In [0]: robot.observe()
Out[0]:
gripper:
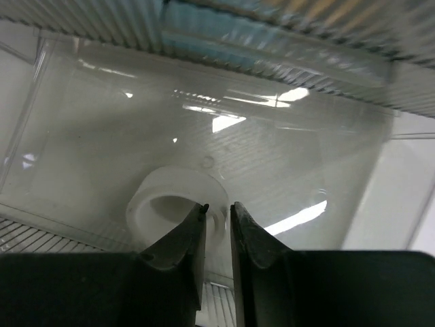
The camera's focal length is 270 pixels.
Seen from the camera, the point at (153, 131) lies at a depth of 0.174 meters.
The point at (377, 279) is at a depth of 0.032 meters.
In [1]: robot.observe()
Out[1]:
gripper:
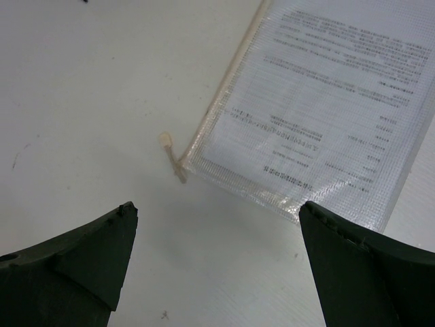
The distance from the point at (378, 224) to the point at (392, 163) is 0.069 meters.
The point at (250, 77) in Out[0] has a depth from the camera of 0.178 meters.
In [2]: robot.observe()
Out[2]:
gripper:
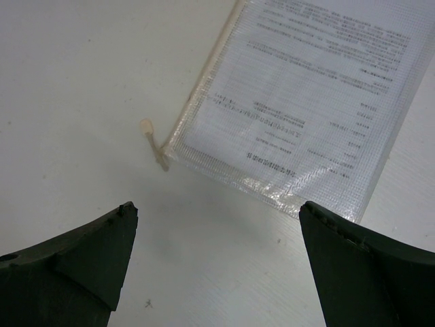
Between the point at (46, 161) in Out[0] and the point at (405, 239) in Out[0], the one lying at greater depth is the point at (405, 239) in Out[0].
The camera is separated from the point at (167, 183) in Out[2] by 0.320 meters.
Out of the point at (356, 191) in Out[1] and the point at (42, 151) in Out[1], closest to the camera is the point at (356, 191) in Out[1].
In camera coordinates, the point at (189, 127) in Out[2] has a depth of 0.325 meters.
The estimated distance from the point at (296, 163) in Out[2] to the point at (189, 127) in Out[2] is 0.133 meters.
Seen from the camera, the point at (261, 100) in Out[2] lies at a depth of 0.319 meters.
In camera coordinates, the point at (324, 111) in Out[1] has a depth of 0.313 meters.
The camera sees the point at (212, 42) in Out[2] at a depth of 0.333 meters.
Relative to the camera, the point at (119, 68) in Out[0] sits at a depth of 0.169 meters.
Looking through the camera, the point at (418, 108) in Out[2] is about 0.299 meters away.
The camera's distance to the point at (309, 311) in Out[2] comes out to 0.289 meters.
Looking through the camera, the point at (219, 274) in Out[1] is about 0.307 meters away.
